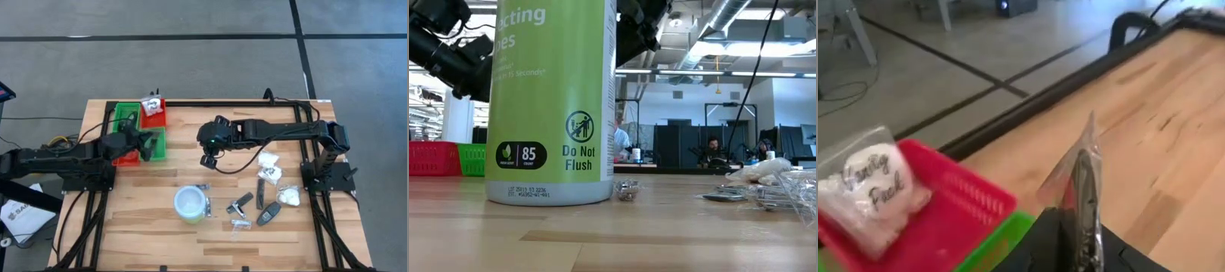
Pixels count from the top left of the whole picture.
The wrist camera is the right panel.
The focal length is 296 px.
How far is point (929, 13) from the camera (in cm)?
356.9
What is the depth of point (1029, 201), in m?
0.308
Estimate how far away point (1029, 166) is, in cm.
34.6
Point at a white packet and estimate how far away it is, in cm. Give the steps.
Position in the image: (869, 186)
Edge pixels: (825, 150), (908, 219)
Size in the image = √((908 - 825)² + (219 - 150)²) = 108 px
True size ≈ 9.1 cm
Depth = focal length × true size / size in the image = 296 × 9.1 / 108 = 24.9 cm
